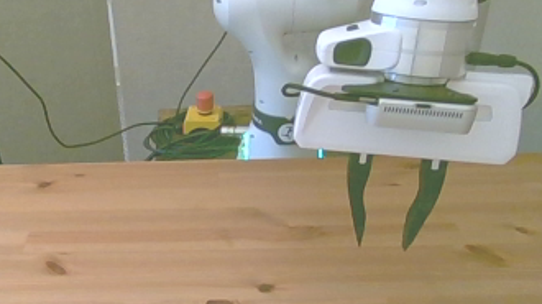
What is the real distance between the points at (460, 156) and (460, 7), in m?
0.14
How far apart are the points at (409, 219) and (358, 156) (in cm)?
8.1
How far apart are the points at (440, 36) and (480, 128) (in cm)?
10.0
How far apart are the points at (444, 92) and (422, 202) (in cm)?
10.7
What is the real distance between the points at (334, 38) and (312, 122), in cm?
7.5
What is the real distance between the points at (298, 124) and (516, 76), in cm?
19.0
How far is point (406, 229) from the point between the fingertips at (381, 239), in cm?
2.8
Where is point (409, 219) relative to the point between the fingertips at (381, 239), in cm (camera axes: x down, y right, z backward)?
-2.0, 2.0, 2.4
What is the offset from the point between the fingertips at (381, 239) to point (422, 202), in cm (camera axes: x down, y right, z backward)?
-3.6, 2.9, 3.3
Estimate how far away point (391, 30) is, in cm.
53.6
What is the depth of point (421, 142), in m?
0.58
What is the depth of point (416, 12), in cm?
52.0
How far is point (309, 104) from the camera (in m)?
0.58
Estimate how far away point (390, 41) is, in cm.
53.5
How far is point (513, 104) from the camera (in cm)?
56.0
